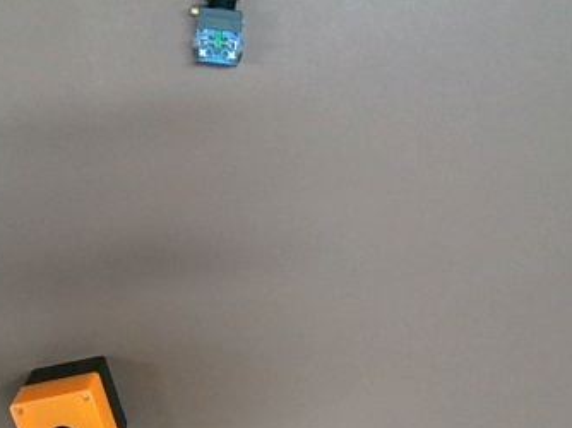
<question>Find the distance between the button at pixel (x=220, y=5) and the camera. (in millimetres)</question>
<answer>498 millimetres</answer>
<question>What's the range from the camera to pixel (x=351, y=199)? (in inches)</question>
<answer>22.1 inches</answer>
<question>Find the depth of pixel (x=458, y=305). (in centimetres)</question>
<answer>59.1 centimetres</answer>
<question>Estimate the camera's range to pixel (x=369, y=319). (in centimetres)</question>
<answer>59.0 centimetres</answer>
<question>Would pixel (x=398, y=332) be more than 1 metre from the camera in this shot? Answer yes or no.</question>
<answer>No</answer>
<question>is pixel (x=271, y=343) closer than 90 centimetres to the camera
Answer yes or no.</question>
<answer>Yes</answer>
